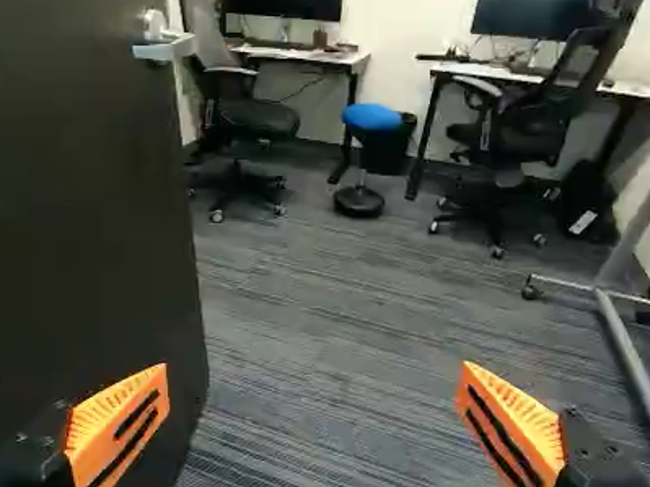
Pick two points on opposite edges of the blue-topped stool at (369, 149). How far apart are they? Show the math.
Real size: about 59.2 cm
Opposite edges: (351, 215), (382, 107)
Apparent size = sqrt((382 - 351)^2 + (215 - 107)^2) = 112 px
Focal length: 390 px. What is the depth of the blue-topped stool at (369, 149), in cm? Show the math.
Distance = focal length * real size / apparent size = 390 * 59.2 / 112 = 206.1 cm
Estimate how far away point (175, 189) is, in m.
0.755
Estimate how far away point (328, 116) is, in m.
3.043
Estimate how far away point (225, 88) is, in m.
2.152
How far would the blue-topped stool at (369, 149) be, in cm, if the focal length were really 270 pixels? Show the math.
Distance = focal length * real size / apparent size = 270 * 59.2 / 112 = 142.7 cm
